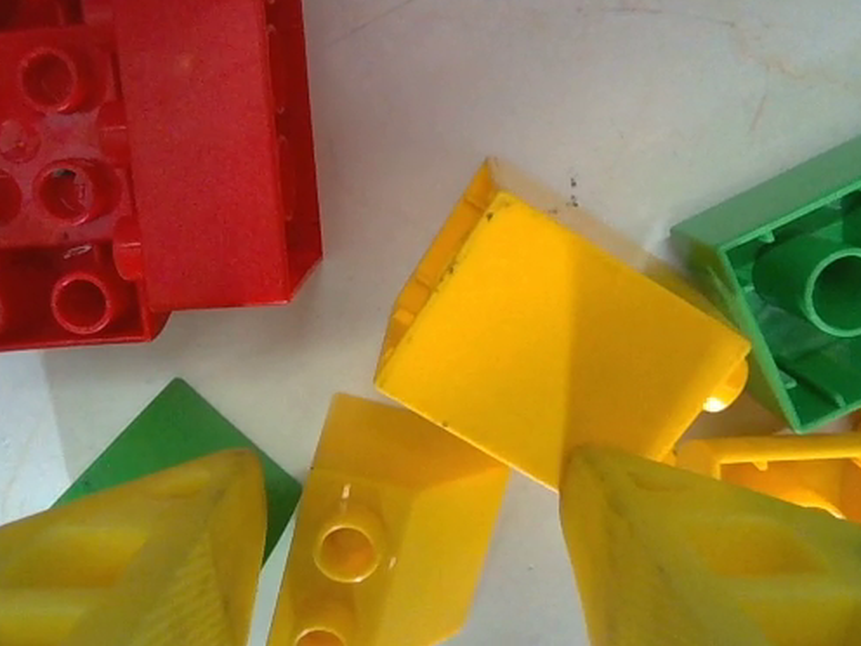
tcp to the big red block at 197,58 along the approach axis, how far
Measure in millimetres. ~16 mm
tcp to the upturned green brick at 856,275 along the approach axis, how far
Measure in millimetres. ~18 mm
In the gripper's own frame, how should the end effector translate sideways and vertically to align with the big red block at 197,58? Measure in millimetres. left: 28 mm, up: 55 mm
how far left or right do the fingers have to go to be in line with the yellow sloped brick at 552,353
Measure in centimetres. right: 1.8 cm
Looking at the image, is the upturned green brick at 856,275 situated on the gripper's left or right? right
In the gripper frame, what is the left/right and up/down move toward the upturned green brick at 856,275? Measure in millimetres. right: 64 mm, up: 23 mm
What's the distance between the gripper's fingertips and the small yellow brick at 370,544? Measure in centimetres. ~1.1 cm
